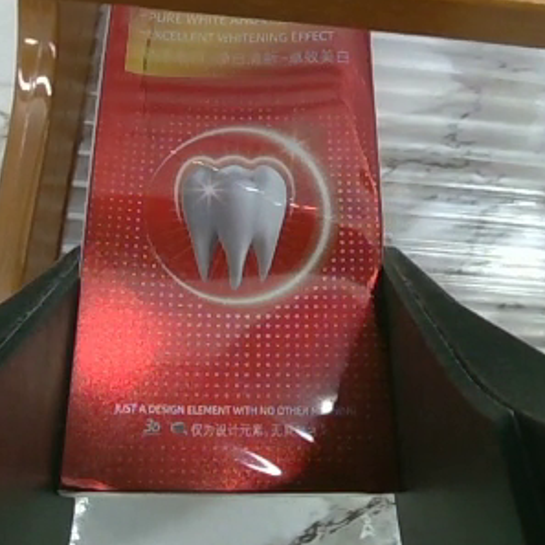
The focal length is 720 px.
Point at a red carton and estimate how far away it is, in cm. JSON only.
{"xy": [228, 375], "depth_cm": 12.0}
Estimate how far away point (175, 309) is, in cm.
12.3
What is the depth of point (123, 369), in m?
0.118
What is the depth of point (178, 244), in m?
0.128
